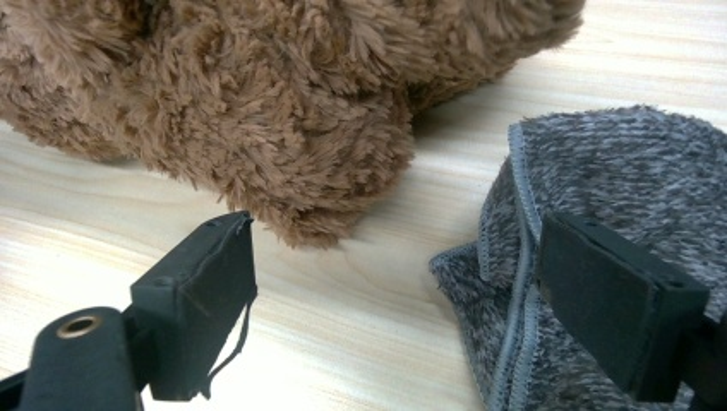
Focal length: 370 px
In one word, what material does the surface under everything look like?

Wood

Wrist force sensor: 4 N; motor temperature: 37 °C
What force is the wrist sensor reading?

4 N

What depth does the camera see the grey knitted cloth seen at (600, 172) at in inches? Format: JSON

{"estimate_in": 4.9}

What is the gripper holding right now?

Nothing, it looks empty

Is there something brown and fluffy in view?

Yes, there is a brown, fluffy item at the top of the photo.

